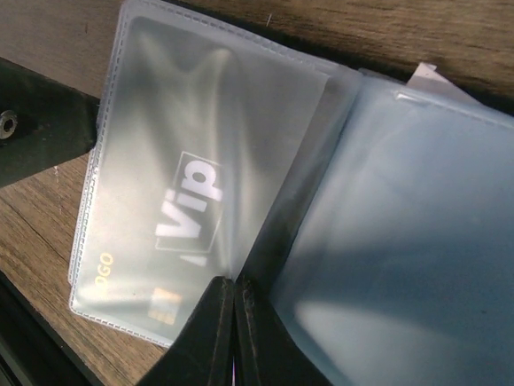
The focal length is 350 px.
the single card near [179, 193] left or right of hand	left
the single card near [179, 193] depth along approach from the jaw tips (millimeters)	7
